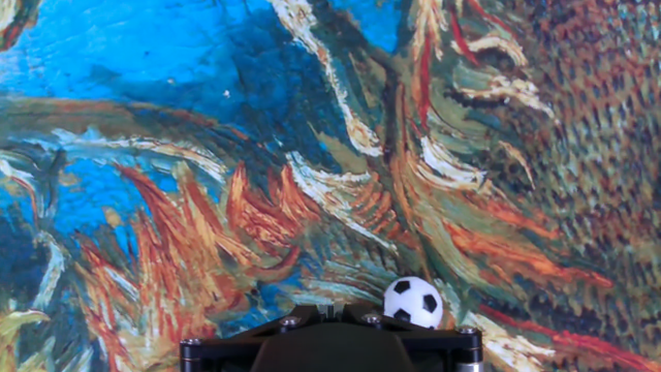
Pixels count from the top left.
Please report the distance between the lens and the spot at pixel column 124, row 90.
Its depth is about 28.8 cm.

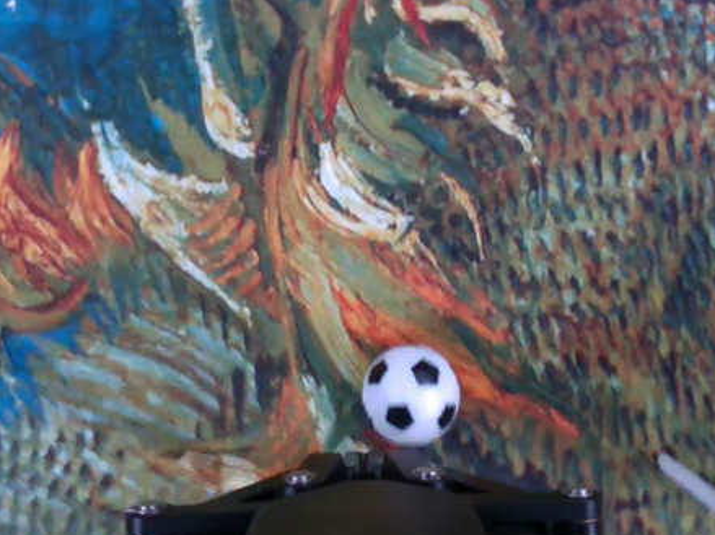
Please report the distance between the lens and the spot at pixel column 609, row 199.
Its depth is about 27.3 cm.

